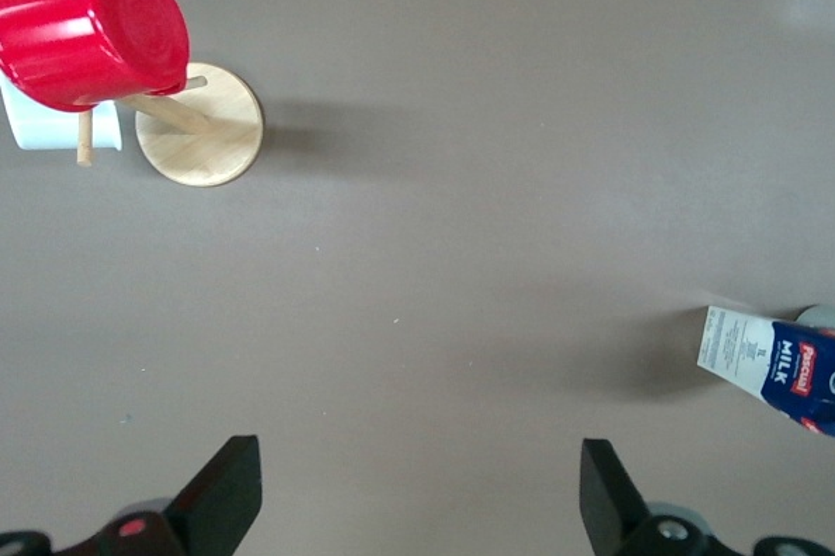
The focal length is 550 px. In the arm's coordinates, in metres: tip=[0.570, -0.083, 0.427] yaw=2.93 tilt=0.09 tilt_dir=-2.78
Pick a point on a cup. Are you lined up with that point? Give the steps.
Cup: at (42, 127)
Going straight down, the gripper lands at: (415, 307)
Error right in the picture ≈ -0.272 m
Error up in the picture ≈ 0.160 m
Picture right, in the arm's axes = (cos(yaw), sin(yaw)) = (cos(2.93), sin(2.93)) = (-0.978, 0.210)
Picture up, in the arm's axes = (-sin(yaw), cos(yaw)) = (-0.210, -0.978)
Move = error right × picture right + error up × picture up = -0.272 × (-0.978, 0.210) + 0.160 × (-0.210, -0.978) = (0.232, -0.214) m
Target = tip + move = (0.570, -0.083) + (0.232, -0.214) = (0.802, -0.297) m
Distance to move = √(0.232² + (-0.214)²) = 0.316 m
Lined up (within 0.02 m)? 0.316 ≥ 0.02, so no
